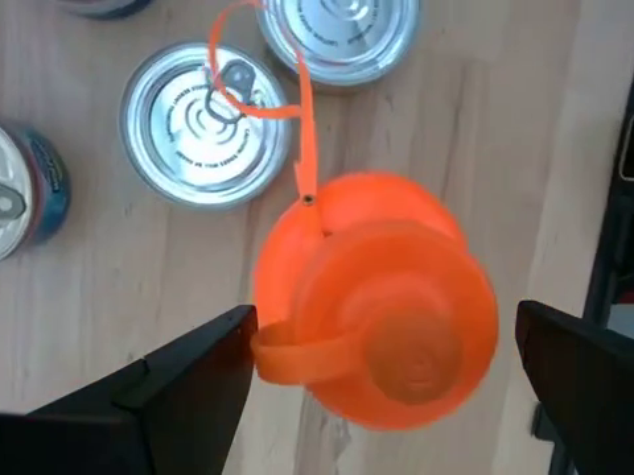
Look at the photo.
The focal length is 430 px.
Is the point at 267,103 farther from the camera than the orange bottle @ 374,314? yes
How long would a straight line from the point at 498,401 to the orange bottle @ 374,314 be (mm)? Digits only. 249
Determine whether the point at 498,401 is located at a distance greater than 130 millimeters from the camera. yes
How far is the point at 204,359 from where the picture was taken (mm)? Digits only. 77
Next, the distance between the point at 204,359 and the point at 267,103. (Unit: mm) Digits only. 169
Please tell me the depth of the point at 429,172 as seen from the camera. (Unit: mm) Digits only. 260
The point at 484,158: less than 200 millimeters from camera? no
